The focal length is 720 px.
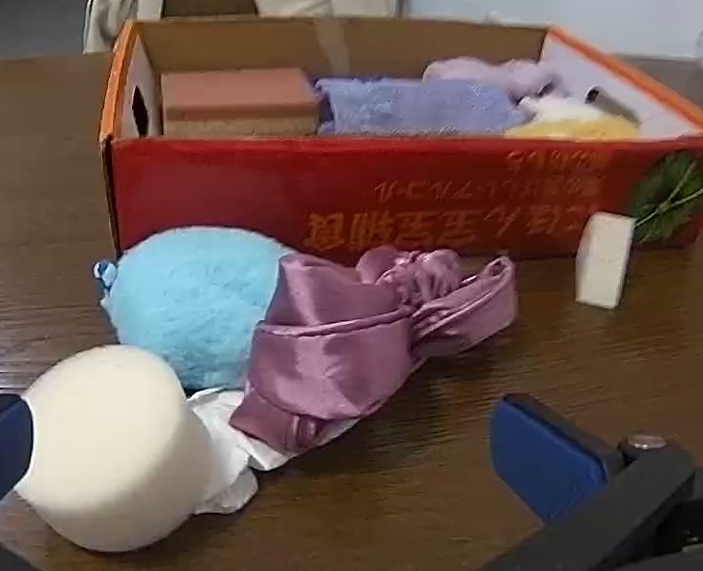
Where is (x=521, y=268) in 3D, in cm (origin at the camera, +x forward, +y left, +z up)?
(36.2, -8.7, 0.8)

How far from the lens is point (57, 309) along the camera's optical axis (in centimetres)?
30.2

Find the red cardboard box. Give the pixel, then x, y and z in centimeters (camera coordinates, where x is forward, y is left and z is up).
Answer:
(413, 196), at (33.0, -2.9, 4.1)

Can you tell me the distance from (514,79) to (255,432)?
14.53 inches

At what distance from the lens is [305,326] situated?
0.226 meters

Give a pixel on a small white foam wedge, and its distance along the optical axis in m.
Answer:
[605, 260], 0.339 m

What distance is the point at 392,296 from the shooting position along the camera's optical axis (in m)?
0.239

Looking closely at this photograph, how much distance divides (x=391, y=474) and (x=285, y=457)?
37 mm

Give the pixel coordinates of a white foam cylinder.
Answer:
(112, 461)

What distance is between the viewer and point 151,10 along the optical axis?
1038 millimetres

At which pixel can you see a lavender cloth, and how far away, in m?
(416, 105), 0.438 m

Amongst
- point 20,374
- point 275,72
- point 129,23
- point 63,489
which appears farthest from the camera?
point 275,72

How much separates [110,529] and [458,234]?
8.69 inches

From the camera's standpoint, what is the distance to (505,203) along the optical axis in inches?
13.54

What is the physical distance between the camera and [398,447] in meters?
0.256

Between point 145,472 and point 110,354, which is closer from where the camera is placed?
point 145,472

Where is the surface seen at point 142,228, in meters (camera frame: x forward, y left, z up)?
(0.307, 0.092, 0.025)

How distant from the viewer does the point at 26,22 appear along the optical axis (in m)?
3.462

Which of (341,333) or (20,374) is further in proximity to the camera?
(20,374)

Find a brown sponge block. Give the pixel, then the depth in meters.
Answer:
(237,96), 0.446 meters

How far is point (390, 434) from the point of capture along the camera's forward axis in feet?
0.857

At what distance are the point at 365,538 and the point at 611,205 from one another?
0.227 metres

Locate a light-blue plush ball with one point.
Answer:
[194, 304]
